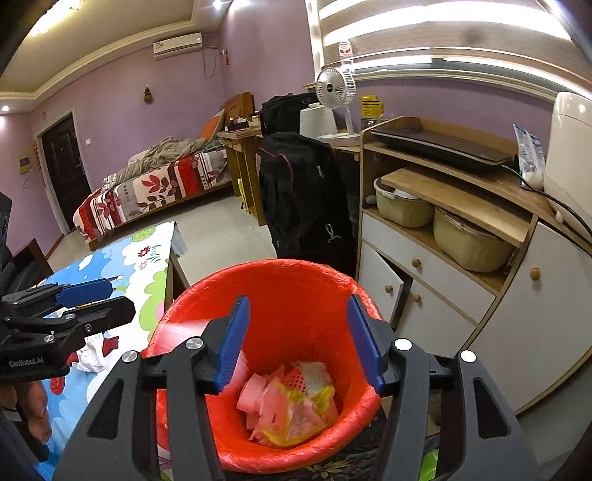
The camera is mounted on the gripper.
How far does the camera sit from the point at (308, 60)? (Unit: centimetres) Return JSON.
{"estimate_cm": 104.6}

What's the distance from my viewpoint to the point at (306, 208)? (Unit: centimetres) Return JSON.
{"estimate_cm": 73.3}

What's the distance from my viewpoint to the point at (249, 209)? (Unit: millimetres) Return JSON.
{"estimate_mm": 1920}

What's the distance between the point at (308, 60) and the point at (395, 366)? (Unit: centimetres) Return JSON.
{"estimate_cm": 151.0}

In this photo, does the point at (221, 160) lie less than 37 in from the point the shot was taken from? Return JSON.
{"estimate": false}

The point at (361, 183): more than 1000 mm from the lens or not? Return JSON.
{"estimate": false}

